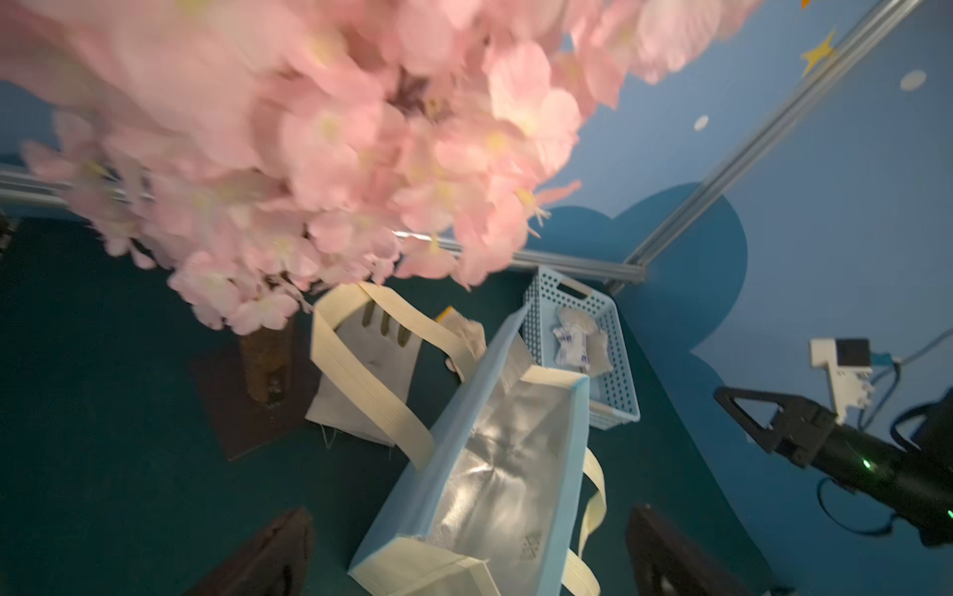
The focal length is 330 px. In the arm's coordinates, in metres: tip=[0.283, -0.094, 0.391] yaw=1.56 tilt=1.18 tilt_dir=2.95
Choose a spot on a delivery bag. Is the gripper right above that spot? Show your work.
Delivery bag: pixel (505, 464)
Where the gripper would land: (331, 584)
Gap right in the picture: about 0.189 m
Gap up in the picture: about 0.124 m
Picture right, in the arm's axes = (cos(yaw), sin(yaw)) = (cos(1.56), sin(1.56)) = (0.011, 1.000)
Picture up, in the arm's axes = (-sin(yaw), cos(yaw)) = (-1.000, 0.011)
Move = gap right * picture right + gap up * picture up = 0.189 * (0.011, 1.000) + 0.124 * (-1.000, 0.011) = (-0.122, 0.190) m
New position = tip + move = (0.283, -0.094) + (-0.122, 0.190) = (0.161, 0.096) m
Distance to move = sqrt((-0.122)^2 + 0.190^2) = 0.226 m
Lined up (within 0.02 m)? 0.226 >= 0.02, so no
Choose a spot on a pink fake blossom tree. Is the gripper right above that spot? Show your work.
Pink fake blossom tree: pixel (336, 145)
Where the gripper would land: (331, 584)
Gap right in the picture: about -0.063 m
Gap up in the picture: about 0.090 m
Picture right, in the arm's axes = (cos(yaw), sin(yaw)) = (cos(1.56), sin(1.56)) = (0.011, 1.000)
Picture up, in the arm's axes = (-sin(yaw), cos(yaw)) = (-1.000, 0.011)
Move = gap right * picture right + gap up * picture up = -0.063 * (0.011, 1.000) + 0.090 * (-1.000, 0.011) = (-0.091, -0.062) m
New position = tip + move = (0.283, -0.094) + (-0.091, -0.062) = (0.192, -0.156) m
Distance to move = sqrt((-0.091)^2 + (-0.062)^2) = 0.110 m
Lined up (within 0.02 m)? 0.110 >= 0.02, so no
